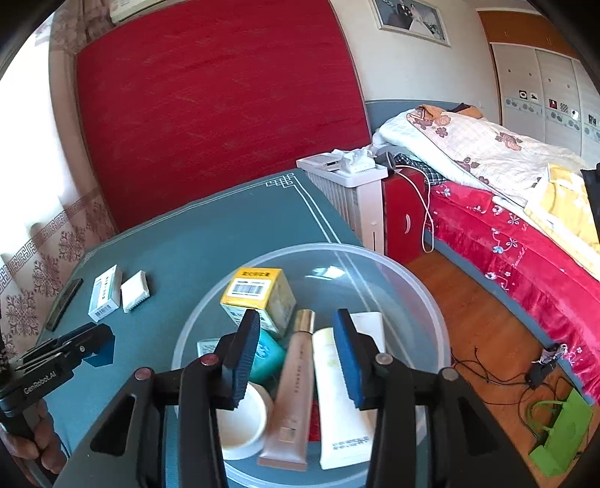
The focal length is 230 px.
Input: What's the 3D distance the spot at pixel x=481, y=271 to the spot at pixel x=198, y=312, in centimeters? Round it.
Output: About 124 cm.
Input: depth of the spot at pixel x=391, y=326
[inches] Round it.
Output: Depth: 7 in.
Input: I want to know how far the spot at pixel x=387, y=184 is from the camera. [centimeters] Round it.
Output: Its depth is about 88 cm.
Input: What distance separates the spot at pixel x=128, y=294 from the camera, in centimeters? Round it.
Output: Roughly 30 cm from the viewpoint.
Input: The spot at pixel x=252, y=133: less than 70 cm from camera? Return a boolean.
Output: false
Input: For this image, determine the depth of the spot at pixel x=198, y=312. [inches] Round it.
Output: Depth: 8 in.
